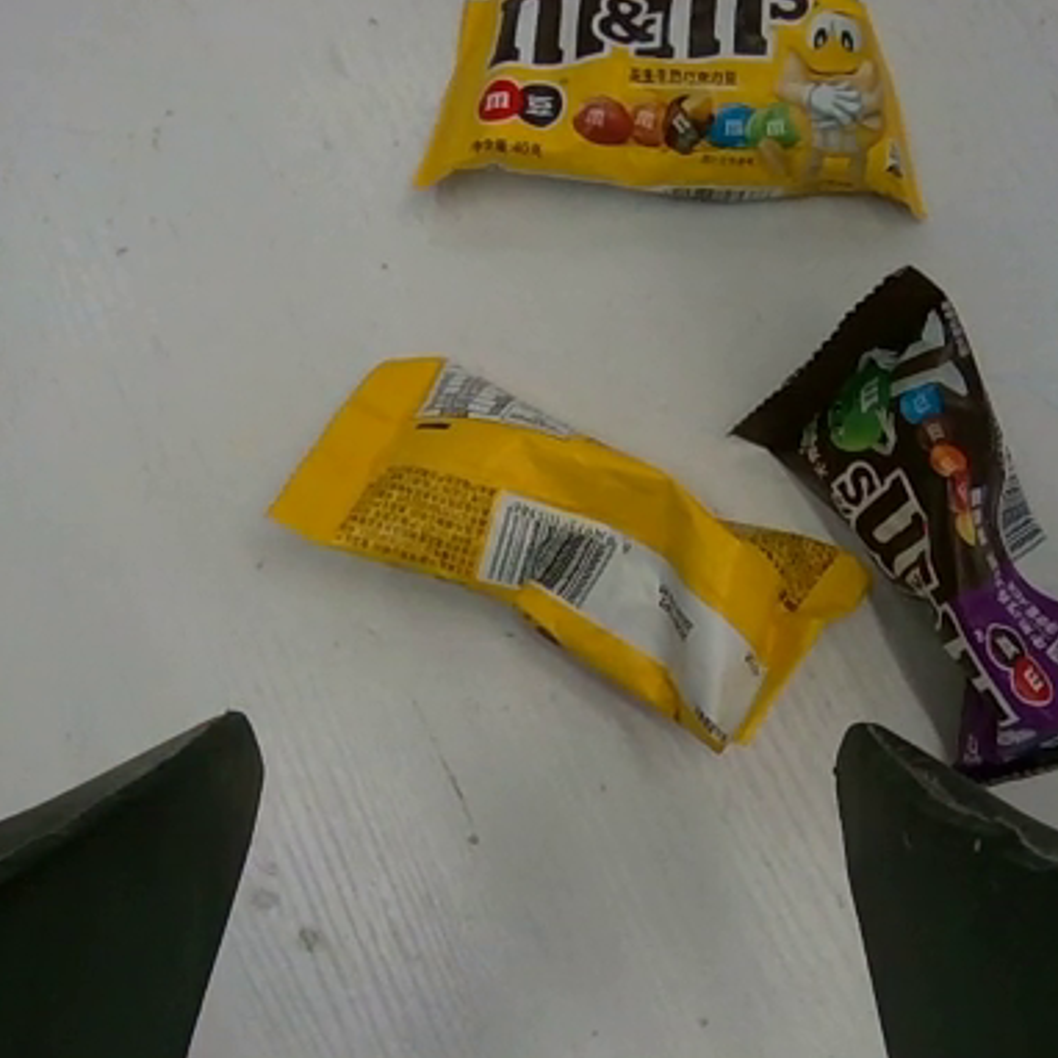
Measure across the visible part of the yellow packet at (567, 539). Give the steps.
Physical size: about 12.6 cm
Endpoints: (333, 418), (798, 659)
Size in pixels = sqrt((798 - 333)^2 + (659 - 418)^2) = 524 px
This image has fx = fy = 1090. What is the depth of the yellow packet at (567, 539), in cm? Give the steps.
Distance from the camera = focal length * physical size / size in pixels = 1090 * 12.6 / 524 = 26.2 cm
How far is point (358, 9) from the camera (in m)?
0.299
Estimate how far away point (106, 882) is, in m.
0.104
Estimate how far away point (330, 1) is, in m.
0.300
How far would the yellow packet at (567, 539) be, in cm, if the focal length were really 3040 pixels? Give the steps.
Distance from the camera = focal length * physical size / size in pixels = 3040 * 12.6 / 524 = 73.1 cm
